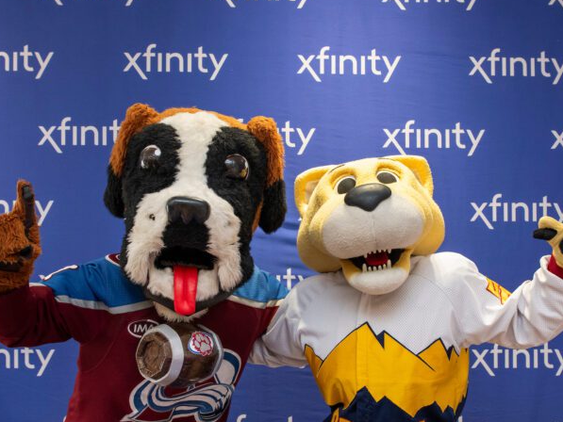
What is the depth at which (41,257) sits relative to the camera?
8.93 ft

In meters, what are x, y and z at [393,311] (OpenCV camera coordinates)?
(0.28, 0.25, 1.88)

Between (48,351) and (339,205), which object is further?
(48,351)

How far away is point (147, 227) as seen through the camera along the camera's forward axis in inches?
66.5

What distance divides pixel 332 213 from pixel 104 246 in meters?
1.20

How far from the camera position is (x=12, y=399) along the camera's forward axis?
8.80ft

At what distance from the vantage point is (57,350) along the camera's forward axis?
270cm

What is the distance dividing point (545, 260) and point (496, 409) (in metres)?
1.12

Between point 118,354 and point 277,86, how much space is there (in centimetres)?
129

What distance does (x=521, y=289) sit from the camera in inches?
74.6

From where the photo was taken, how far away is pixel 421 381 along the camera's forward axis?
1.81 m

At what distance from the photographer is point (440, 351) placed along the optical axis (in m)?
1.85

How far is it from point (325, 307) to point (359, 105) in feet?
3.41

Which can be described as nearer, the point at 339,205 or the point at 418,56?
the point at 339,205

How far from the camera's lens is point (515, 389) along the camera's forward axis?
274 centimetres

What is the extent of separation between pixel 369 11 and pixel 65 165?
125 centimetres

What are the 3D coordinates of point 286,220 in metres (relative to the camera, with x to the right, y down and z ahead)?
(0.02, 0.04, 2.74)

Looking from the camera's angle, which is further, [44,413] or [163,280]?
[44,413]

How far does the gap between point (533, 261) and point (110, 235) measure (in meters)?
1.56

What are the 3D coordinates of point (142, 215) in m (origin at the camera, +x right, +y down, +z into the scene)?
(-0.32, 0.01, 1.70)

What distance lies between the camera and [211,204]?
5.49 feet
